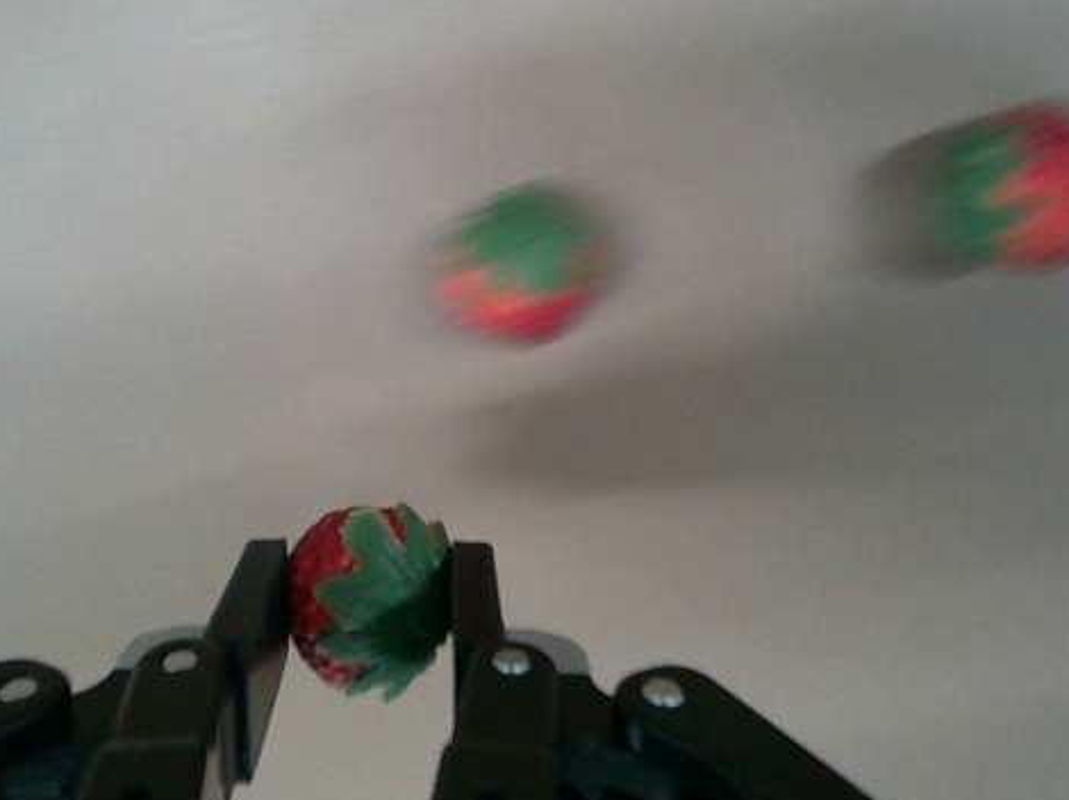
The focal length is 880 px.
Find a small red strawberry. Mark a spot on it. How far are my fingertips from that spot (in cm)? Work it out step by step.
Where the fingertips would meet: pixel (373, 594), depth ≈ 16.4 cm
Small red strawberry: pixel (367, 571), depth ≈ 15.3 cm
Forward = object depth − fingertip depth = 15.3 − 16.4 = -1.1 cm
Right of the fingertips ≈ 0.0 cm
Down from the fingertips ≈ -0.8 cm
Distance = √(forward² + right² + down²) = √((-1.1)² + 0.0² + (-0.8)²) = 1.4 cm
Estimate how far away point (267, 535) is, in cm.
23.7
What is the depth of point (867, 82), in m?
0.186
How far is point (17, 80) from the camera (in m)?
0.212
